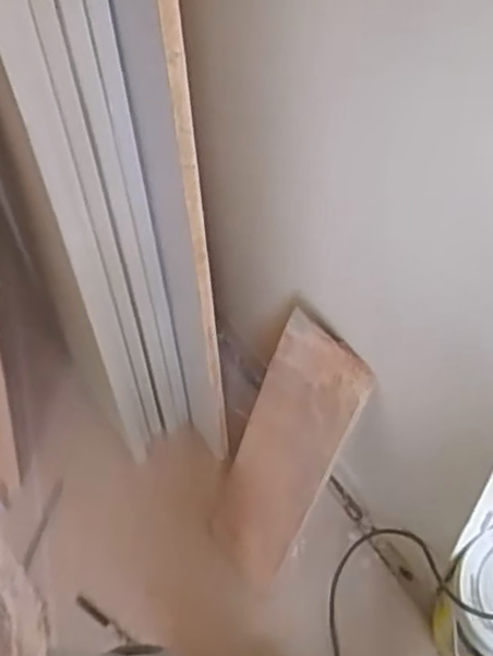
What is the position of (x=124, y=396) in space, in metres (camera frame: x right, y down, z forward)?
(-0.195, 0.108, 1.282)

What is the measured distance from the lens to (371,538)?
1.182 metres

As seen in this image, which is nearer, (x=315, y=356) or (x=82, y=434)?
(x=315, y=356)

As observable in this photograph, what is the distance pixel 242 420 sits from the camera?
1.111m

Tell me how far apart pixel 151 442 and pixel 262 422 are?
0.325 m

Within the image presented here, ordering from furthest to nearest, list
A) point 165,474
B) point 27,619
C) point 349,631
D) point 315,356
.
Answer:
point 165,474 > point 349,631 > point 315,356 > point 27,619

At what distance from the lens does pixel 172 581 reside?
1217mm

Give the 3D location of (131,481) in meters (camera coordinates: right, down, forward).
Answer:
(-0.183, 0.247, 1.288)

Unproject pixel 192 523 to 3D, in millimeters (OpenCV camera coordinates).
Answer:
(-81, 309, 1252)

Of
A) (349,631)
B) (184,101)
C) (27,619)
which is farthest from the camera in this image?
(349,631)

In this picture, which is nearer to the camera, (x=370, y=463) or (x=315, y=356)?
(x=315, y=356)

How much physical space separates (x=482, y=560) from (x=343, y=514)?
296 mm

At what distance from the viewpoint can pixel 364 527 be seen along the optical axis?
121.0cm

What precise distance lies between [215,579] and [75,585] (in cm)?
21.0

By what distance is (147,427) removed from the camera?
130.5 centimetres

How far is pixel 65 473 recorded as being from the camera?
1.289 meters

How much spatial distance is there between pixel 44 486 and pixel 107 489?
0.099 m

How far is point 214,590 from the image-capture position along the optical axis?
1.207m

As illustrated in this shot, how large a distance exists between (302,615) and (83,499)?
0.393 m

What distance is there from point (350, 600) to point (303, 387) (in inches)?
16.40

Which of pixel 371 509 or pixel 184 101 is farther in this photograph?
pixel 371 509

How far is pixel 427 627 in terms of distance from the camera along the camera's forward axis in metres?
1.134

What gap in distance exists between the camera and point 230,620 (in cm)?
118.2
